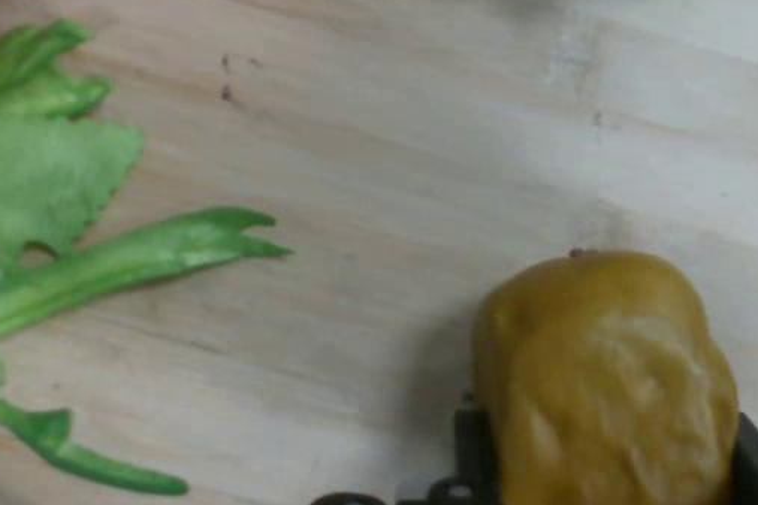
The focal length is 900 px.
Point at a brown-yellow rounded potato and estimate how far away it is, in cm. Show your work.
Position in the image: (606, 386)
Endpoints: (493, 426), (738, 424)
Size in pixels = √((738 − 493)² + (426 − 424)²) = 245 px
Actual size ≈ 4.3 cm
Distance = focal length × actual size / size in pixels = 900 × 4.3 / 245 = 15.8 cm
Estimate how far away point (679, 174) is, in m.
0.23
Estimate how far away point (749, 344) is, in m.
0.23
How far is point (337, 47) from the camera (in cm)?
23.1
